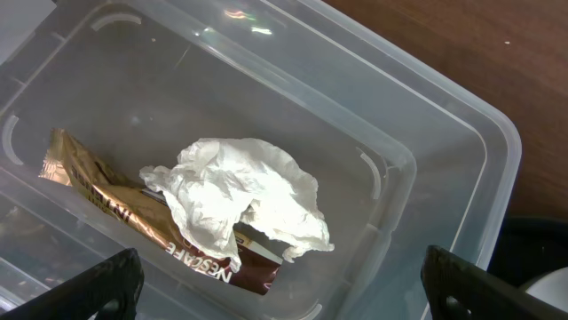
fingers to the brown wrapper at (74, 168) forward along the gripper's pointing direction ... 3.7 inches.
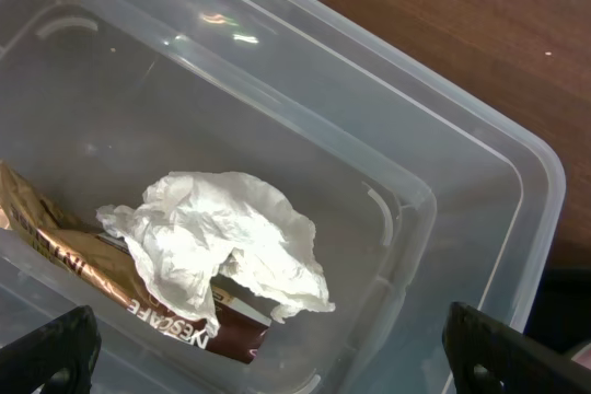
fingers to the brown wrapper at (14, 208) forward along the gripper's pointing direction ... 3.7 inches.
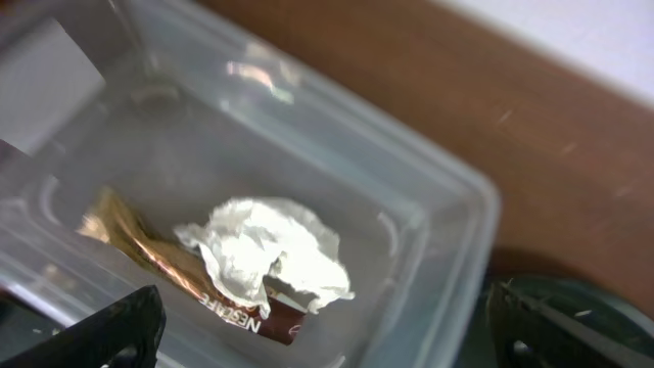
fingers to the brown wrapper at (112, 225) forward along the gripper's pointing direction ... 5.0 inches.
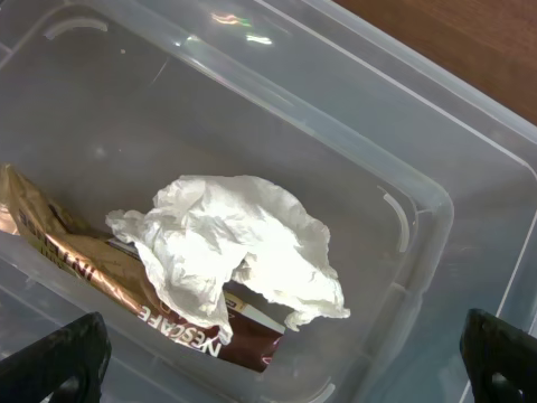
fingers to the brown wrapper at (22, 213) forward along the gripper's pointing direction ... 3.7 inches.
